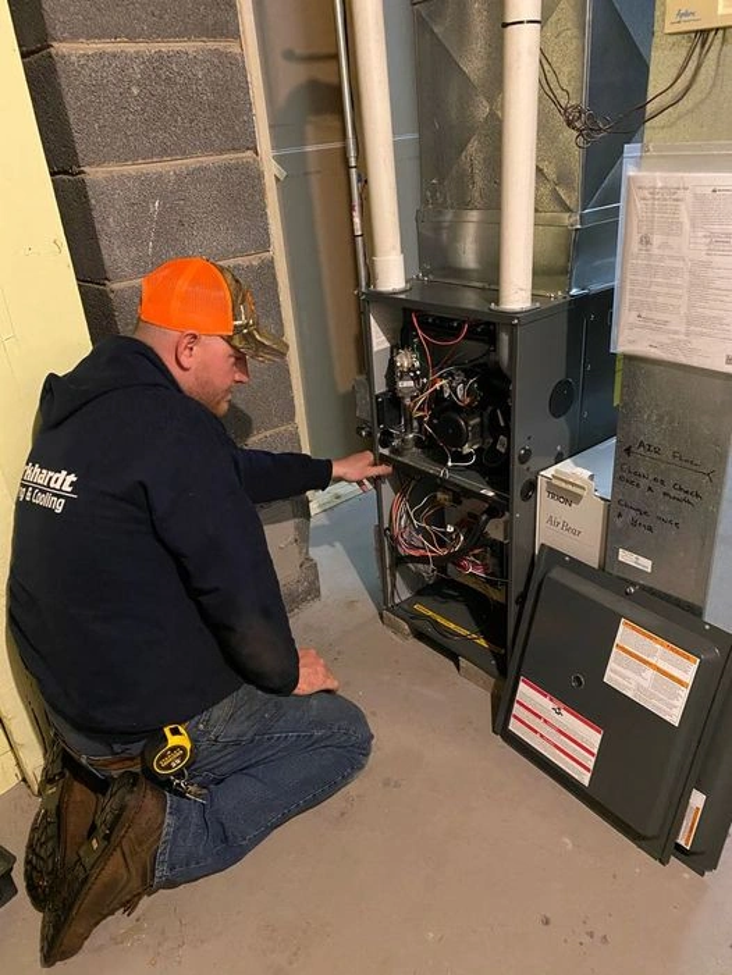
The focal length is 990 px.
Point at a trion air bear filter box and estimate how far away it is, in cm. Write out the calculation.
Pixel: (576, 504)
Edges: (567, 554), (592, 447)
Size in the image = sqrt((592 - 567)^2 + (554 - 447)^2) = 110 px
Real size ≈ 21.3 cm
Depth = focal length * real size / size in the image = 990 * 21.3 / 110 = 191.7 cm
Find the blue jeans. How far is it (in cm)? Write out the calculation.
Pixel: (258, 776)
Edges: (155, 874), (344, 698)
Size in the image = sqrt((344 - 155)^2 + (874 - 698)^2) = 258 px
Real size ≈ 48.7 cm
Depth = focal length * real size / size in the image = 990 * 48.7 / 258 = 186.9 cm
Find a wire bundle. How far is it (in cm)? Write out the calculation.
Pixel: (611, 125)
Edges: (561, 116), (721, 32)
Size in the image = sqrt((721 - 561)^2 + (116 - 32)^2) = 181 px
Real size ≈ 31.8 cm
Depth = focal length * real size / size in the image = 990 * 31.8 / 181 = 173.9 cm
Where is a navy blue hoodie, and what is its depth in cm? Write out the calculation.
Pixel: (145, 551)
Edges: (125, 340), (162, 723)
Size in the image = sqrt((162 - 125)^2 + (723 - 340)^2) = 385 px
Real size ≈ 64.8 cm
Depth = focal length * real size / size in the image = 990 * 64.8 / 385 = 166.6 cm
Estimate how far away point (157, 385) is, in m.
1.641
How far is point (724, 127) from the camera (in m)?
1.476
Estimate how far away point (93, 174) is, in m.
1.842
